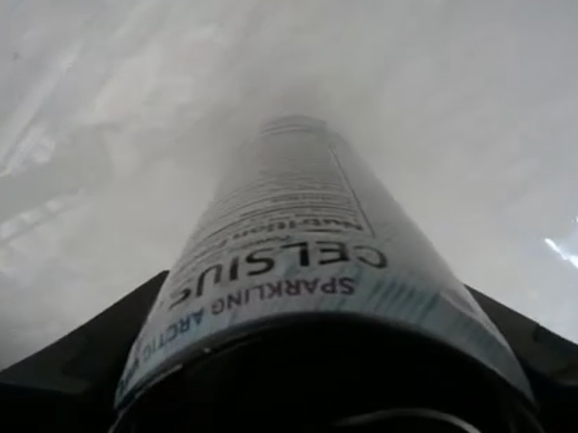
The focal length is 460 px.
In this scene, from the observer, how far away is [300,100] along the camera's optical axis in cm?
20.7

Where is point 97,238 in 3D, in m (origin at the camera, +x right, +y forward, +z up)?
(-0.097, 0.221, -0.011)

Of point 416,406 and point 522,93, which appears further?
point 522,93

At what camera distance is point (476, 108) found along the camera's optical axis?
0.215 metres

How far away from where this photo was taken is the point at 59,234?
21.9 cm

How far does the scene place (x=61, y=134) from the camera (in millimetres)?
204

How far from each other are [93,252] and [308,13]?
6.06 inches

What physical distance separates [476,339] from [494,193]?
0.589ft

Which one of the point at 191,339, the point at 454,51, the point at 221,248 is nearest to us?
the point at 191,339

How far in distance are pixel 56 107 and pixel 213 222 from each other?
149mm

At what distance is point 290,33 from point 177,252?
0.117 metres

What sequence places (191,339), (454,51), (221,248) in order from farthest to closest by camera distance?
(454,51)
(221,248)
(191,339)

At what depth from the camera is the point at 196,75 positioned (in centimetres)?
20.1

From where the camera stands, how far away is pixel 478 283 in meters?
0.243

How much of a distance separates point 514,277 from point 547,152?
0.210ft

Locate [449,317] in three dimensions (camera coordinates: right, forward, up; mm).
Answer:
(23, 68, -14)

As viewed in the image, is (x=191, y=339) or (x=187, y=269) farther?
(x=187, y=269)

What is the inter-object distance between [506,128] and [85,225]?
20.7 cm

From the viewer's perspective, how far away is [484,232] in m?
0.234

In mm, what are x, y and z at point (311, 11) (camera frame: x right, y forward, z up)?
(9, 197, 89)

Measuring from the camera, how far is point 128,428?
2.31 inches

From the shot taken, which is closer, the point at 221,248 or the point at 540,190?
the point at 221,248

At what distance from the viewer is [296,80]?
0.205 meters
